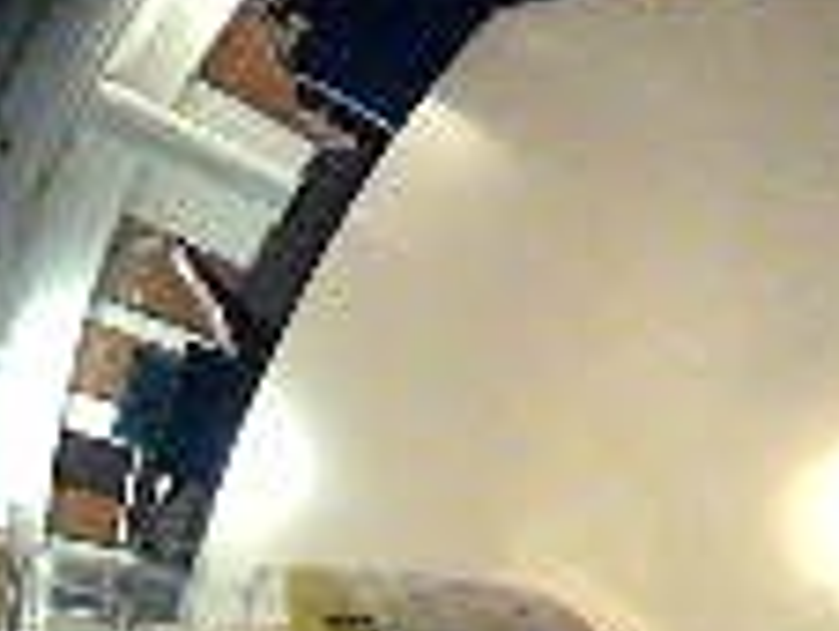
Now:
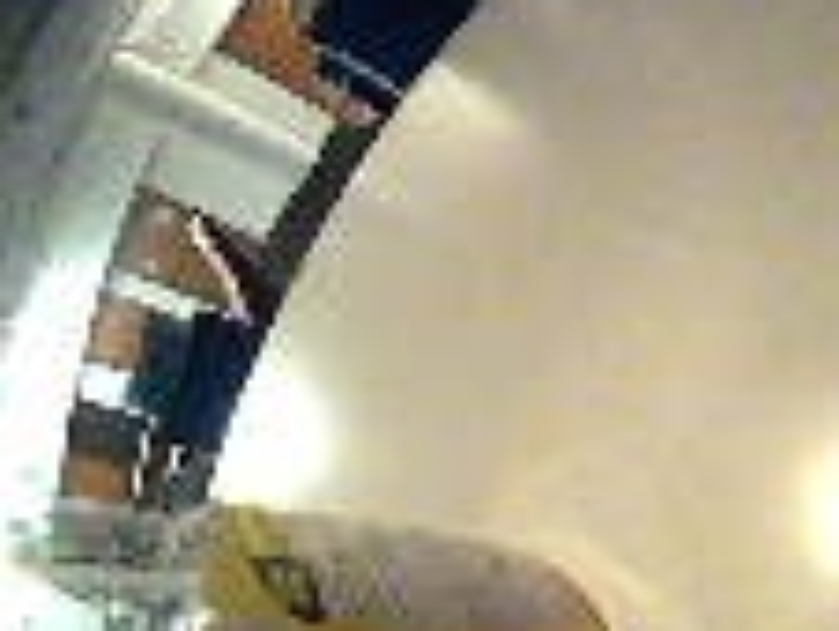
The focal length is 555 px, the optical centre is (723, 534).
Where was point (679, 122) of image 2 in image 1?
[665, 171]
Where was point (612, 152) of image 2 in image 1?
[603, 199]
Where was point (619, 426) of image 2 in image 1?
[622, 465]
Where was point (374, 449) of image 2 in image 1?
[370, 482]
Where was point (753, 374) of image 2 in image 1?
[743, 418]
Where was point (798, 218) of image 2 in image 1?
[779, 271]
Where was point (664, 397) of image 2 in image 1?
[662, 438]
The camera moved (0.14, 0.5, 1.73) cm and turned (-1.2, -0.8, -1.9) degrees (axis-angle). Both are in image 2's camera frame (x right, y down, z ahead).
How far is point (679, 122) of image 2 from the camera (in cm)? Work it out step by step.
Same point in image 1: (665, 171)
Lens distortion: too large to triangulate
Depth ≈ 18.8 cm
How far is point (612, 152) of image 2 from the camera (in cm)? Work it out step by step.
Same point in image 1: (603, 199)
Lens distortion: too large to triangulate
Depth ≈ 20.7 cm
